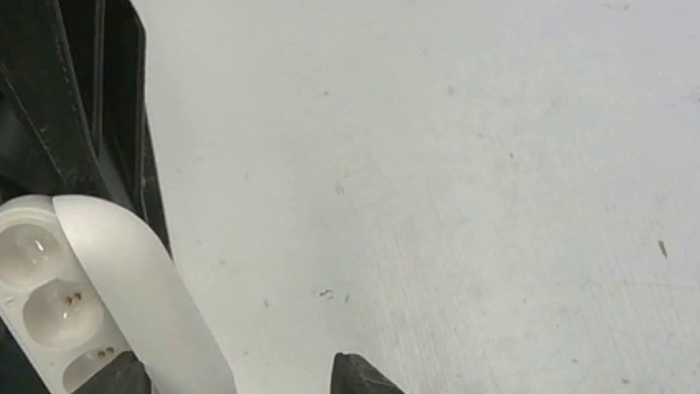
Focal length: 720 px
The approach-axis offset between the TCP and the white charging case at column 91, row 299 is 1.1 centimetres.
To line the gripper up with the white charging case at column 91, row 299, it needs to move 3.1 centimetres to the left.
